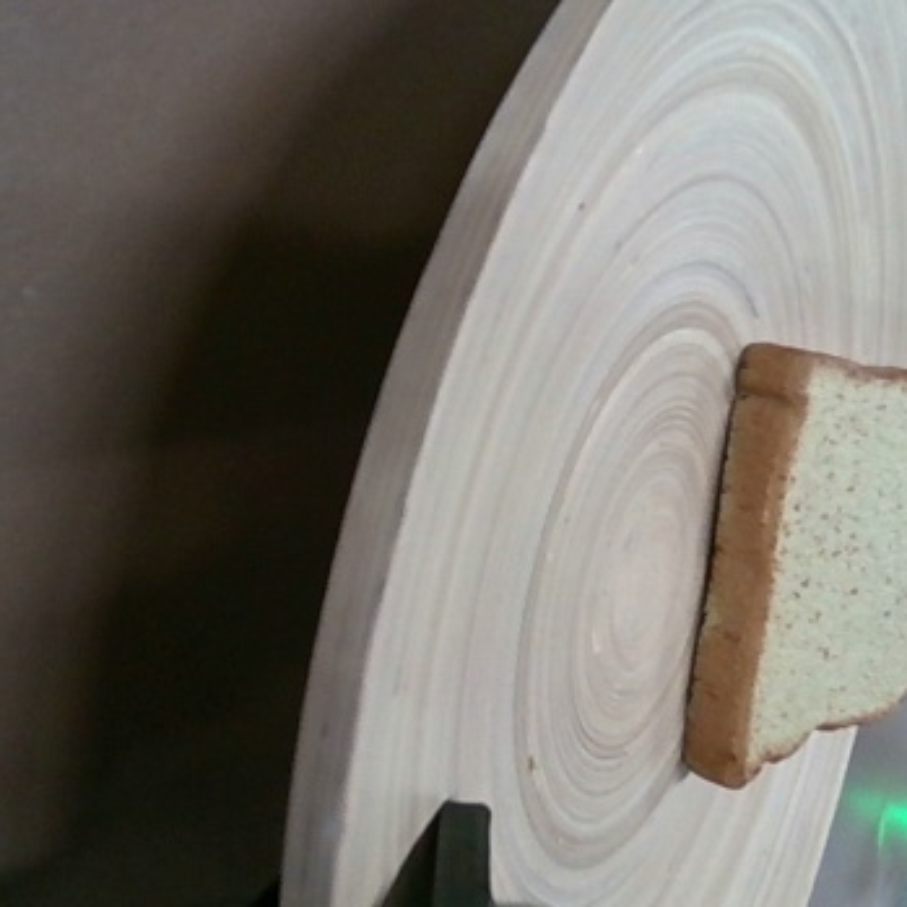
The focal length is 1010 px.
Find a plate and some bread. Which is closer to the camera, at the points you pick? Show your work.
Plate: at (666, 237), depth ≈ 18.4 cm
Bread: at (848, 562), depth ≈ 26.0 cm
Compare the depths: 18.4 < 26.0
Closer to the camera: plate
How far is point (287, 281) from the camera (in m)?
0.142
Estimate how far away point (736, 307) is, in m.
0.220
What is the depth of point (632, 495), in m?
0.207
